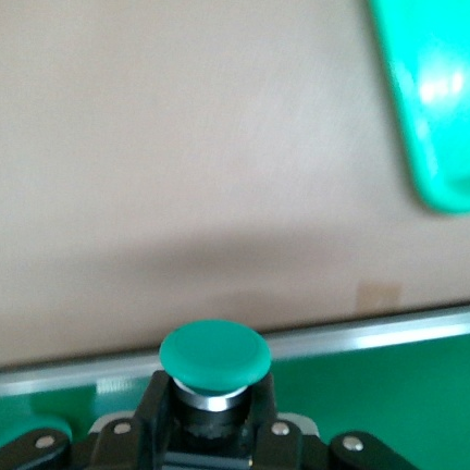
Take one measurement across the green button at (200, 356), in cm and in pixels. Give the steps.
Actual size ≈ 3.7 cm
Edge pixels: (160, 356), (270, 356)
Size in the image = 270 - 160 = 110 px
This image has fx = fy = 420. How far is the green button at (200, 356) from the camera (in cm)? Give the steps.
Depth = focal length × actual size / size in the image = 420 × 3.7 / 110 = 14.1 cm
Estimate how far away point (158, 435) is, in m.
0.131
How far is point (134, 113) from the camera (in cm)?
28.3
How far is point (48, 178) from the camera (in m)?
0.294
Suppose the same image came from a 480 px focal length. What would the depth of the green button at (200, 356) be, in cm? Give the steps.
Depth = focal length × actual size / size in the image = 480 × 3.7 / 110 = 16.1 cm
